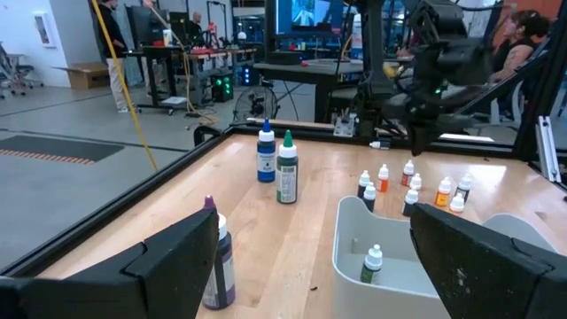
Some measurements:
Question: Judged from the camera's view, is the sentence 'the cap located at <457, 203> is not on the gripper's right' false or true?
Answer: False.

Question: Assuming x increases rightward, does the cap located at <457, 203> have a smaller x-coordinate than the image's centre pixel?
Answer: No.

